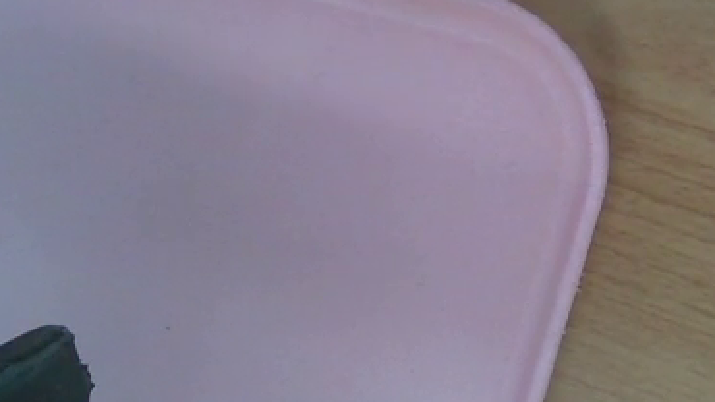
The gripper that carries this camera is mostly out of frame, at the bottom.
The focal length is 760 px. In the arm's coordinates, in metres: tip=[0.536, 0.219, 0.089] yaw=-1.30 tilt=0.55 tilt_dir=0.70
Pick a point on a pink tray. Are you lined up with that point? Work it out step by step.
Pink tray: at (298, 180)
Going straight down, the gripper lands at: (536, 289)
Gap right in the picture ≈ -0.057 m
Gap up in the picture ≈ 0.022 m
Picture right, in the arm's axes = (cos(yaw), sin(yaw)) = (cos(-1.30), sin(-1.30)) = (0.267, -0.964)
Picture up, in the arm's axes = (-sin(yaw), cos(yaw)) = (0.964, 0.267)
Move = gap right * picture right + gap up * picture up = -0.057 * (0.267, -0.964) + 0.022 * (0.964, 0.267) = (0.006, 0.061) m
New position = tip + move = (0.536, 0.219) + (0.006, 0.061) = (0.542, 0.280) m
Length of the move = sqrt(0.006^2 + 0.061^2) = 0.061 m
Lined up (within 0.02 m)? 0.061 >= 0.02, so no
